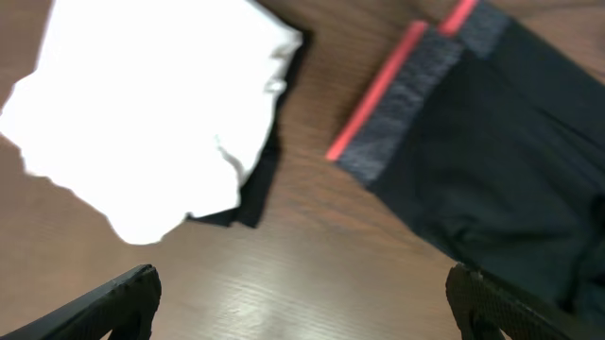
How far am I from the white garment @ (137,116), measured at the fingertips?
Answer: 191 mm
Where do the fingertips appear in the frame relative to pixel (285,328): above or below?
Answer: above
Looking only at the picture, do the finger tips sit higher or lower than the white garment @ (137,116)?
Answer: lower
